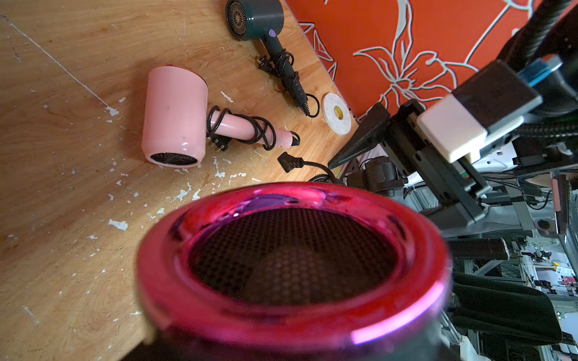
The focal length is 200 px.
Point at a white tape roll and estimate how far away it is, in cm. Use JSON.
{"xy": [336, 112], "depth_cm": 61.3}
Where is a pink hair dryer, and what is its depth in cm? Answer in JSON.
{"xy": [179, 125], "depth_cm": 25.0}
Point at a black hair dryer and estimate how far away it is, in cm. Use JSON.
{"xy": [256, 19], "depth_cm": 40.4}
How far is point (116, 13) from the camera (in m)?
0.301
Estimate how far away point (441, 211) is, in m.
0.175
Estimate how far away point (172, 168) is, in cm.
29.9
